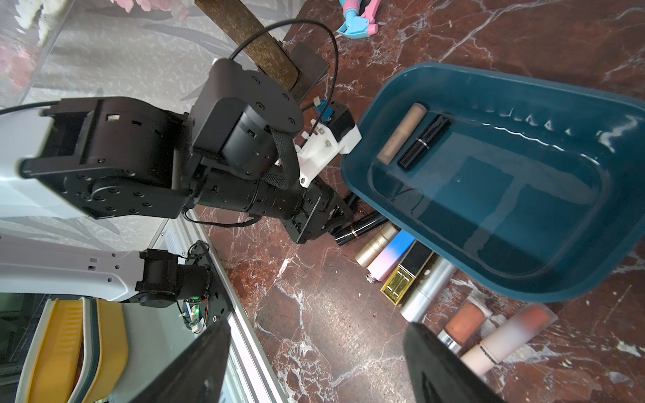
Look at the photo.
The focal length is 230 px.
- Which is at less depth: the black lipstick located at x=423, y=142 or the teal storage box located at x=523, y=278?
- the teal storage box
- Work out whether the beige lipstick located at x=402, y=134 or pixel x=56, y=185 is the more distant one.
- the beige lipstick located at x=402, y=134
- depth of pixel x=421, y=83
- 285 mm
